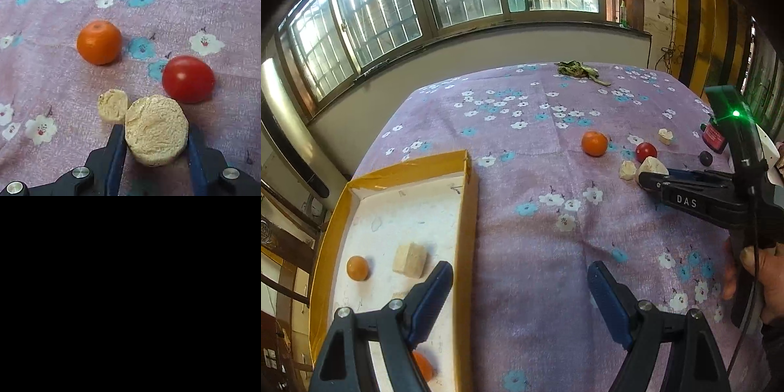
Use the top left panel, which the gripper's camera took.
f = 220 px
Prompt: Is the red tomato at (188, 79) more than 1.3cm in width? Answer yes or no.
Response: Yes

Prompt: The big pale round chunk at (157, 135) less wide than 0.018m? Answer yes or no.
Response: No

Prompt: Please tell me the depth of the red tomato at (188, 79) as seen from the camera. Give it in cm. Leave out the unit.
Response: 12.7

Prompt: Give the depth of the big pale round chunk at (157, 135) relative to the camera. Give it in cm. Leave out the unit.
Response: 10.7

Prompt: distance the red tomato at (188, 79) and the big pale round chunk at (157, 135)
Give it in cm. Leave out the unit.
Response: 3.8

